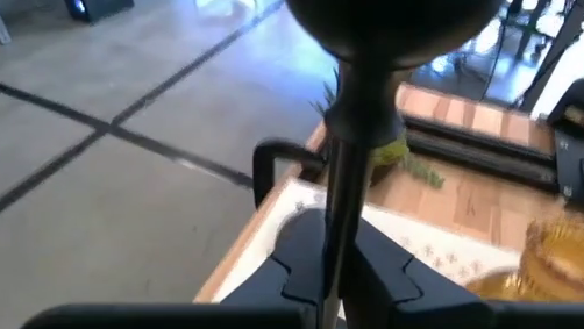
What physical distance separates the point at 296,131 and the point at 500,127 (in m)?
1.384

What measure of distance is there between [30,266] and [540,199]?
1.579 meters

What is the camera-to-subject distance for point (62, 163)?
1.757 metres

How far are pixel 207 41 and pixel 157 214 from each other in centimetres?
157.3

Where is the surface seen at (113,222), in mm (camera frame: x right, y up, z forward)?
(-715, -233, 1513)

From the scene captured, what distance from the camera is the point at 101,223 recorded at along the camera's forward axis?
150.7 cm

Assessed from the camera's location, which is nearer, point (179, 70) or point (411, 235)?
point (411, 235)

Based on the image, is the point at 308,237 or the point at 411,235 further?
the point at 411,235

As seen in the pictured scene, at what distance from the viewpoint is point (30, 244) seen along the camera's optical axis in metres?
1.435

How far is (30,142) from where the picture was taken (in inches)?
73.42

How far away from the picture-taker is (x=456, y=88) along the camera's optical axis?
7.371 feet

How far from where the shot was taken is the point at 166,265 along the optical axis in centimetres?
137.4

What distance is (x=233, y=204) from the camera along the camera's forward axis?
159.4cm

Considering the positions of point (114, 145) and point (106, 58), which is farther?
point (106, 58)

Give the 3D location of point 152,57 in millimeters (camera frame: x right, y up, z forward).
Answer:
(-921, 710, 2503)

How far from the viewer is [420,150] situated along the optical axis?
0.557 metres

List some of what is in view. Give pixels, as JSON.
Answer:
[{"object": "black candle stick holder", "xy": [355, 126]}]

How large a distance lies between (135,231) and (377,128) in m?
1.571
